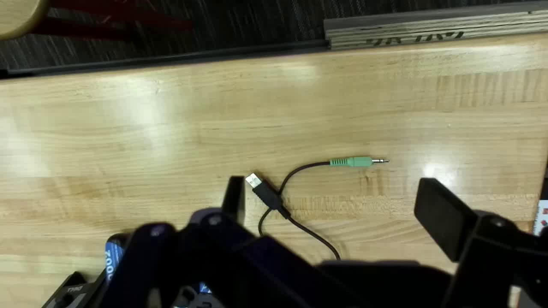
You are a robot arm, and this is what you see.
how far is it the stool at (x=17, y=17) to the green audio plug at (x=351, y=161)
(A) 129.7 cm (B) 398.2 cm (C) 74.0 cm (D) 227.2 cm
C
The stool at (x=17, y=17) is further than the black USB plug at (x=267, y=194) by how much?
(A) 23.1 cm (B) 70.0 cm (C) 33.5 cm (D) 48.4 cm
C
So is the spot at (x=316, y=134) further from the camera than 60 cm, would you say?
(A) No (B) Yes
A
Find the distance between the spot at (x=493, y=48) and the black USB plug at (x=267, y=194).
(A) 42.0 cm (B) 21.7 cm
B
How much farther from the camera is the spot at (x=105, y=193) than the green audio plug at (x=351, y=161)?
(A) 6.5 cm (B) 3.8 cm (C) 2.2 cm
A
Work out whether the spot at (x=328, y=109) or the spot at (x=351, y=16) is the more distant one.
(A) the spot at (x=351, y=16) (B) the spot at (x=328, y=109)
A
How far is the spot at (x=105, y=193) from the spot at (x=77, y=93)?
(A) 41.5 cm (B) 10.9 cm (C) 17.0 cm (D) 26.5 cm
B
